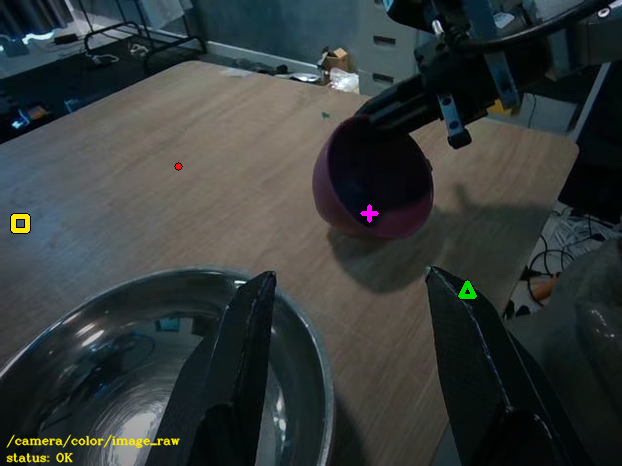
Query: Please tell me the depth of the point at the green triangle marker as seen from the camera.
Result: Roughly 9.1 centimeters.
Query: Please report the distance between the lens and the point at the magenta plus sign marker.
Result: Roughly 32.3 centimeters.
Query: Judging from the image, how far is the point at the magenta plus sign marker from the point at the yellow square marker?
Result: Roughly 36.5 centimeters.
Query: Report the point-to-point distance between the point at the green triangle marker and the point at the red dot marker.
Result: Roughly 43.7 centimeters.
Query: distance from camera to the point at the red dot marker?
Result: Roughly 46.8 centimeters.
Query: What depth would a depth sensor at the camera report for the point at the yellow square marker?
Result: Roughly 41.0 centimeters.
